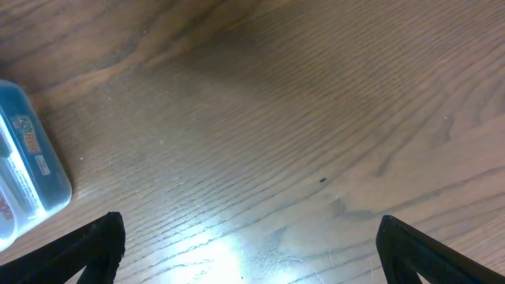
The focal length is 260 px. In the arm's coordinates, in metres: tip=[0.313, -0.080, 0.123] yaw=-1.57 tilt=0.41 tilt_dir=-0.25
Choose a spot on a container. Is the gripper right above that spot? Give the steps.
Container: at (35, 189)
Spot straight below the gripper: (234, 175)
Error right in the picture: about -0.145 m
Error up in the picture: about -0.004 m
Picture right, in the arm's axes = (cos(yaw), sin(yaw)) = (cos(-1.57), sin(-1.57)) = (0.001, -1.000)
Picture up, in the arm's axes = (-sin(yaw), cos(yaw)) = (1.000, 0.001)
Move = error right * picture right + error up * picture up = -0.145 * (0.001, -1.000) + (-0.004) * (1.000, 0.001) = (-0.004, 0.145) m
Target = tip + move = (0.313, -0.080) + (-0.004, 0.145) = (0.309, 0.065) m
Distance to move = sqrt((-0.004)^2 + 0.145^2) = 0.145 m
Lined up (within 0.02 m)? 0.145 >= 0.02, so no
